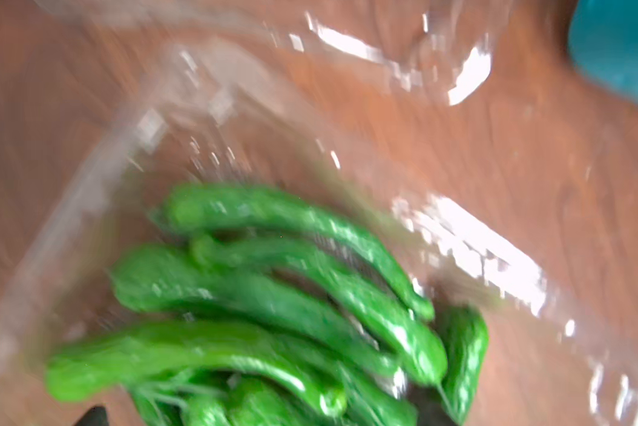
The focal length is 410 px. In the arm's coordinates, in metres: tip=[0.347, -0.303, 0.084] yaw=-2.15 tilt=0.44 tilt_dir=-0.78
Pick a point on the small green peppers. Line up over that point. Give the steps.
Small green peppers: pixel (259, 314)
Where the gripper would land: (259, 343)
Offset right in the picture ≈ 0.001 m
Offset up in the picture ≈ 0.006 m
Picture right, in the arm's axes = (cos(yaw), sin(yaw)) = (cos(-2.15), sin(-2.15)) = (-0.547, -0.837)
Picture up, in the arm's axes = (-sin(yaw), cos(yaw)) = (0.837, -0.547)
Move = offset right × picture right + offset up × picture up = 0.001 × (-0.547, -0.837) + 0.006 × (0.837, -0.547) = (0.004, -0.004) m
Target = tip + move = (0.347, -0.303) + (0.004, -0.004) = (0.351, -0.307) m
Length of the move = √(0.004² + (-0.004)²) = 0.006 m
Already lined up (within 0.02 m)? 0.006 < 0.02, so yes
